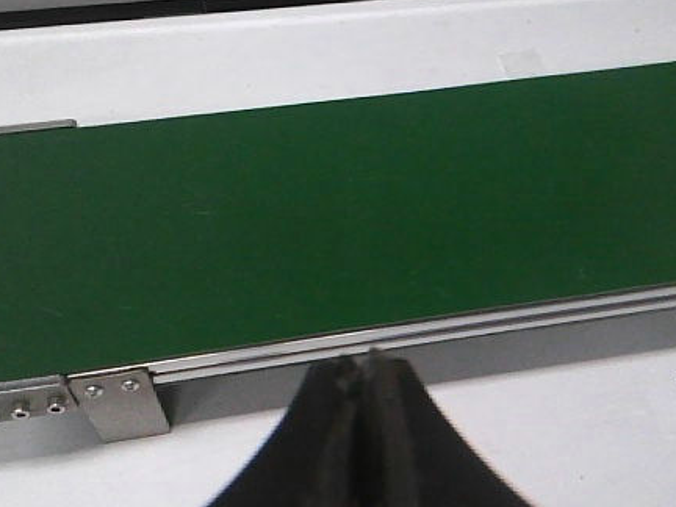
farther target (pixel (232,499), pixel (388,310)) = pixel (388,310)
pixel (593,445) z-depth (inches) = 15.7
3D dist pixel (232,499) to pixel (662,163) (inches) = 15.5
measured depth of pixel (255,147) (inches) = 16.5
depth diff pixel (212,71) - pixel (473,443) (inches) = 6.1
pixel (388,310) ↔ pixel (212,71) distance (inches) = 10.8
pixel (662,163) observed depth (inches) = 16.4
